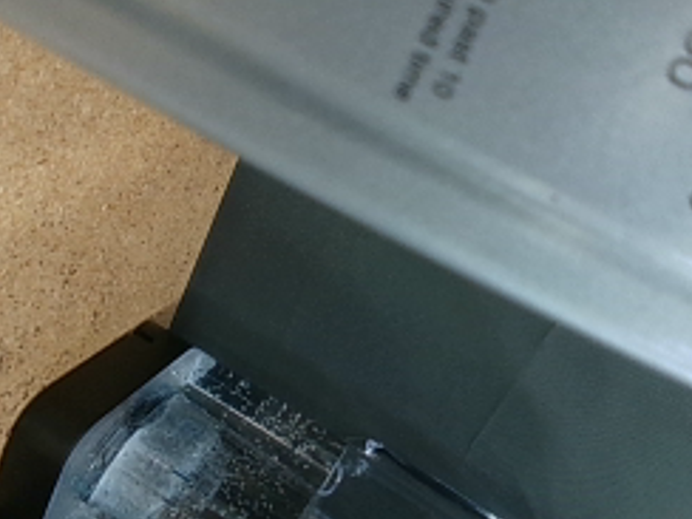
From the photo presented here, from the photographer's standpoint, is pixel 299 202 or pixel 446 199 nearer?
pixel 446 199

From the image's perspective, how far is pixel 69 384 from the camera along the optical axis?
42.7cm

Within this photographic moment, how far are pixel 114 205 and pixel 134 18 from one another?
12.63 inches

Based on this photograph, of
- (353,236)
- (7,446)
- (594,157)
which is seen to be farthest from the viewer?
(353,236)

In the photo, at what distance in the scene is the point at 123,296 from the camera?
1.460ft

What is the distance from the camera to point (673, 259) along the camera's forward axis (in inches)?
2.57

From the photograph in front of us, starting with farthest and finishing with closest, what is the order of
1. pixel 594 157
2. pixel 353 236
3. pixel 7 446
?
1. pixel 353 236
2. pixel 7 446
3. pixel 594 157

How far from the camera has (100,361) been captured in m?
0.449

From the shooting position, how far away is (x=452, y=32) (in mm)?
62

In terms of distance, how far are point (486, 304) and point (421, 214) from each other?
1.297ft

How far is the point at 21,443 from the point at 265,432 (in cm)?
12.4

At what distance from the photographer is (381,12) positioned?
0.063m

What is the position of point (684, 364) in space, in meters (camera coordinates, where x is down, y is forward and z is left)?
(0.009, 0.070, -0.028)

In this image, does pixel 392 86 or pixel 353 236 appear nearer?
pixel 392 86

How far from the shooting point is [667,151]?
6.2cm

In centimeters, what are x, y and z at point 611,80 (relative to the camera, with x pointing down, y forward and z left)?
(-1.3, 6.1, -1.9)

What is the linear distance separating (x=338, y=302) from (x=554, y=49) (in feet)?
1.425

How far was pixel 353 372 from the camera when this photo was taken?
1.668ft

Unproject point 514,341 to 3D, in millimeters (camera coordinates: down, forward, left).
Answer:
(44, 458, -90)

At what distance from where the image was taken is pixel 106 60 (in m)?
0.071

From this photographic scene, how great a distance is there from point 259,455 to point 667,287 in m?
0.415

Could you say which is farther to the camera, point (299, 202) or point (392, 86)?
point (299, 202)
